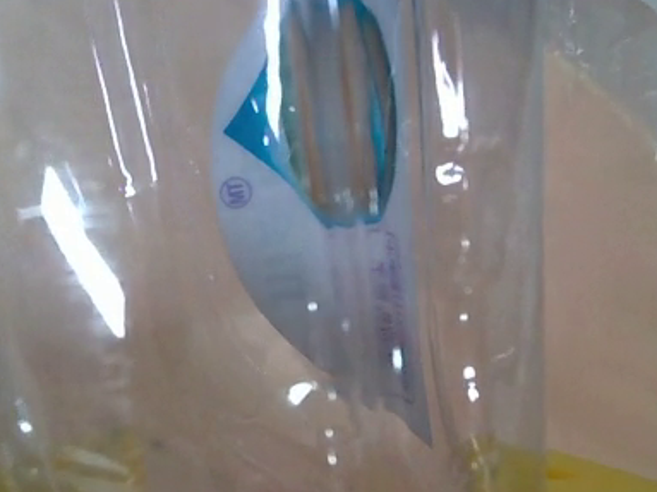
[request] Can you tell me whether the point at (650, 167) or the point at (597, 482) is closer to the camera?
[reply] The point at (597, 482) is closest.
[request] What's the distance to the point at (599, 139) from the camera position?
[reply] I'd say 15.0 centimetres.
[request] Looking at this photo, what's the depth of the point at (590, 141)?
[reply] That's 15.3 centimetres.
[request] Find the depth of the point at (625, 4).
[reply] That's 13.5 centimetres.
